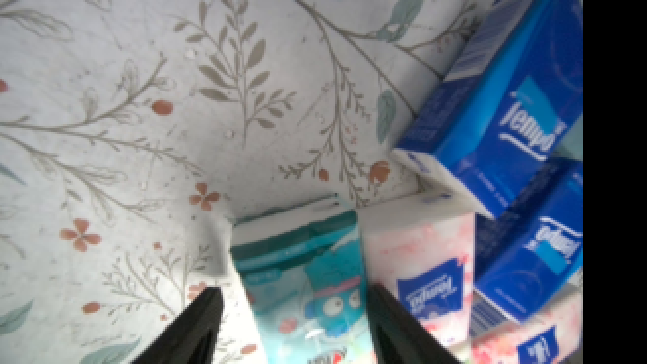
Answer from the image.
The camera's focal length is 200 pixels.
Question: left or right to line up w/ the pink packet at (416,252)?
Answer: Right.

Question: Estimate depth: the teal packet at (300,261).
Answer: About 7.9 centimeters.

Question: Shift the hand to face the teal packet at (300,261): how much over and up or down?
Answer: 0.4 centimeters right; 2.6 centimeters up.

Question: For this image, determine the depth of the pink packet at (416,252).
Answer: About 8.7 centimeters.

